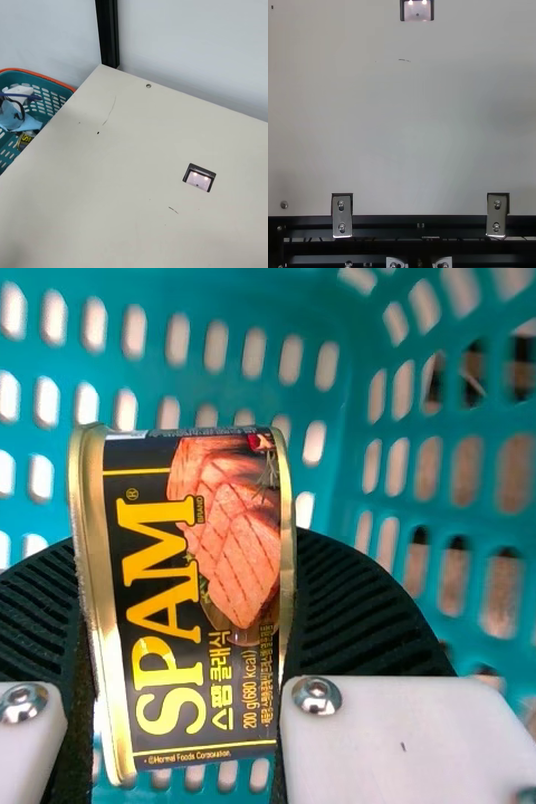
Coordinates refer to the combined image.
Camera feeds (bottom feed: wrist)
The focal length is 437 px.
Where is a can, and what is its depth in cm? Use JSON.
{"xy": [197, 649], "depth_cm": 10.1}
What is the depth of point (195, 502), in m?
0.10
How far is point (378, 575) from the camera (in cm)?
10.5
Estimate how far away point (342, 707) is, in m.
0.07
